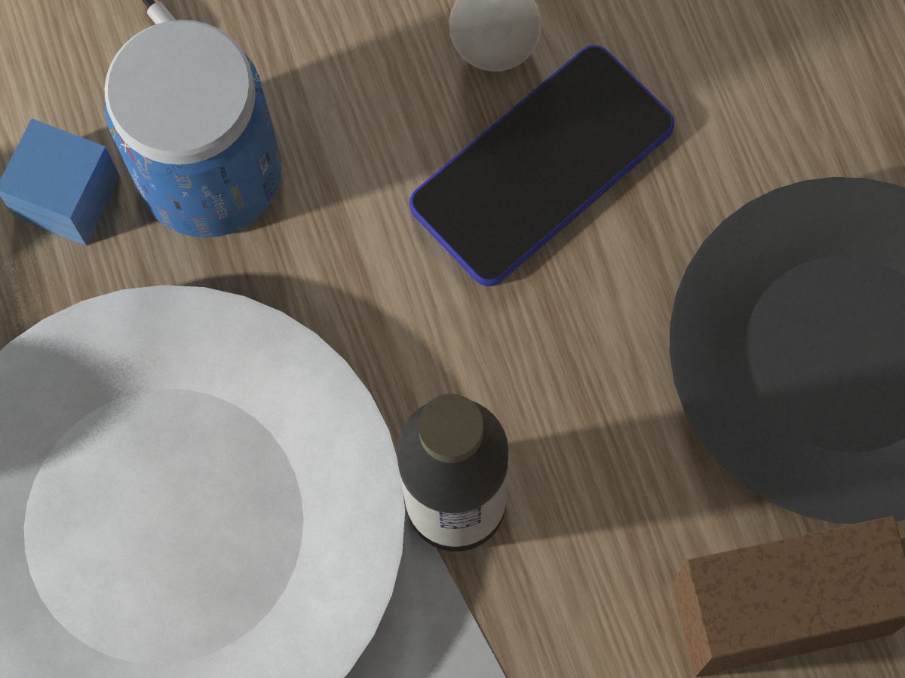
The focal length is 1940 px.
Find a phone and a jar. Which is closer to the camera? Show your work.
Phone: at (541, 165), depth ≈ 110.8 cm
Jar: at (193, 128), depth ≈ 99.5 cm
Comparison: 99.5 < 110.8
Answer: jar
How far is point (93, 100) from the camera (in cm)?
113.3
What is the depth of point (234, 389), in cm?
107.5
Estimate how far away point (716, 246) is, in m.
1.084
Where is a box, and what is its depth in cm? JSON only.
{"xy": [793, 596], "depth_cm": 96.8}
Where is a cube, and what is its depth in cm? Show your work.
Location: (59, 181)
Edge pixels: (9, 162), (107, 200)
Size in pixels = √((107 - 9)² + (200 - 162)²) = 105 px
True size ≈ 6.1 cm
Distance = focal length × true size / size in pixels = 1940 × 6.1 / 105 = 112.7 cm
